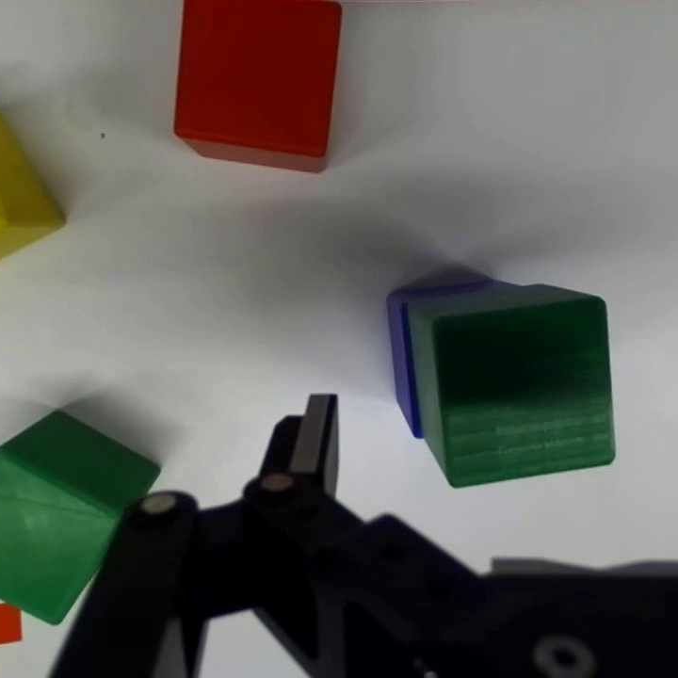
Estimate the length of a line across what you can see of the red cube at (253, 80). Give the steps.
Real size ≈ 5.0 cm
Endpoints: (178, 74), (333, 87)
Size in the image = √((333 - 178)² + (87 - 74)²) = 156 px
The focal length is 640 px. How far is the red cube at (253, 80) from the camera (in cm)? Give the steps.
Depth = focal length × real size / size in the image = 640 × 5.0 / 156 = 20.5 cm
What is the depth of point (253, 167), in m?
0.259
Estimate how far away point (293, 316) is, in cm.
27.0
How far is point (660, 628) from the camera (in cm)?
7.7
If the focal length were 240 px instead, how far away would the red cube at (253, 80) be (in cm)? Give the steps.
Depth = focal length × real size / size in the image = 240 × 5.0 / 156 = 7.7 cm
